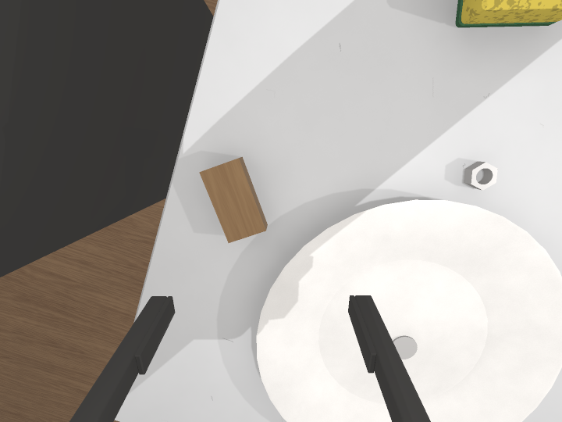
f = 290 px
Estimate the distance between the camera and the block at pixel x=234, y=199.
About 22.4 centimeters
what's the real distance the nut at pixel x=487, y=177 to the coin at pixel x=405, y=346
About 16.5 centimeters
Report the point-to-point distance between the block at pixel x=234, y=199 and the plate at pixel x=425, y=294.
About 18.7 centimeters
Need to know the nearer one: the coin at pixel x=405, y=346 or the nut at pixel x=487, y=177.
The nut
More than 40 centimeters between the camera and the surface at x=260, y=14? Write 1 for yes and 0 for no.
0
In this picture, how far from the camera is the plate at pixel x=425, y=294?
About 25.6 centimeters
